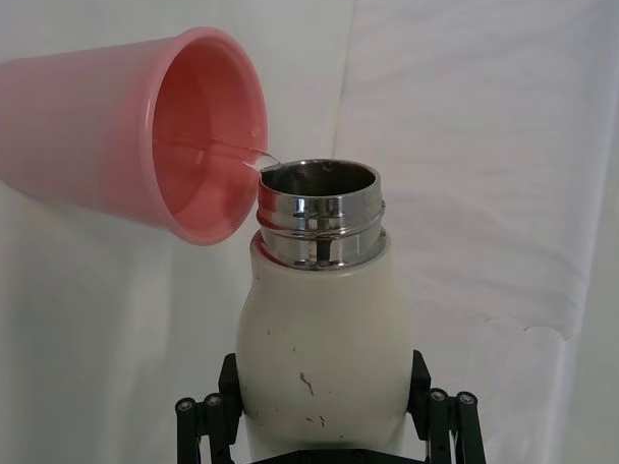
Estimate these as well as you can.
**Question:** How far from the camera would you say point (570, 169) is, in inches? Round it. Tell me briefly.
**Answer:** 17 inches.

**Question:** which one closer to camera, point (319, 333) or point (520, 191)? Tell me briefly.
**Answer:** Point (319, 333), by the look of it.

**Question:** When you look at this picture and think about how far things are from the camera, which would you say is nearer, point (88, 348) or point (432, 311)? Tell me briefly.
**Answer:** Should be point (88, 348).

**Question:** Less than 10 inches between the lens and point (588, 377)?
**Answer:** No.

**Question:** How far away does point (233, 165) sit from the point where this was shot, in inches? Round it. Tell me briefly.
**Answer:** Estimated at 7 inches.

**Question:** Give an estimate of the distance between point (233, 165) and point (432, 311). Report lengths in inches. Round it. Tell me briefly.
**Answer:** roughly 15 inches

